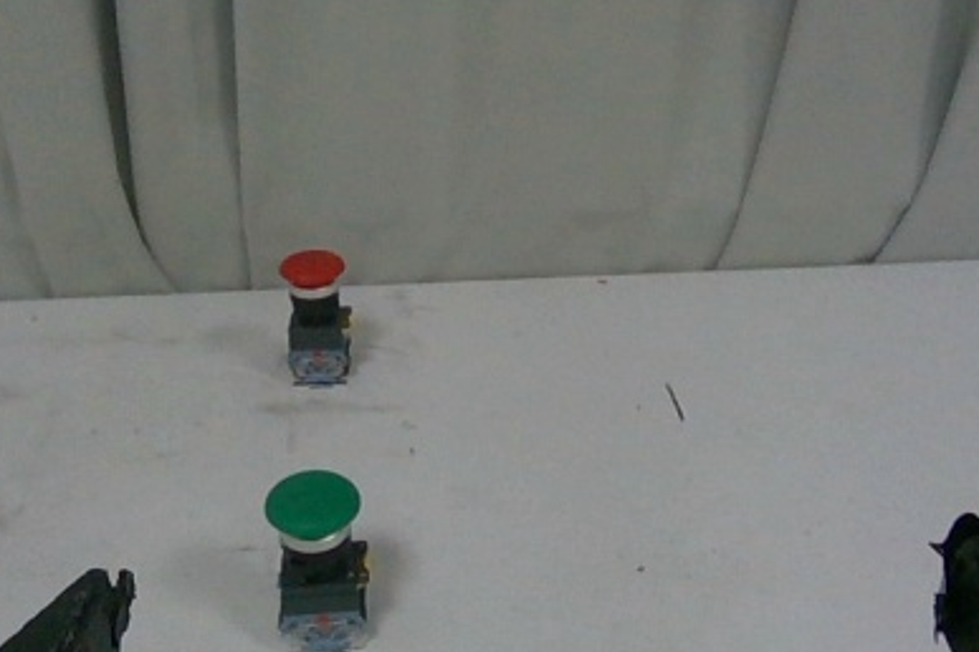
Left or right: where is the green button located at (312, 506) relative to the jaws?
left
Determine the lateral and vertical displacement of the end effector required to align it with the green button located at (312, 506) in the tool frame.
5.0 centimeters left; 19.7 centimeters down
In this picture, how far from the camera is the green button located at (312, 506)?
~41.9 centimeters
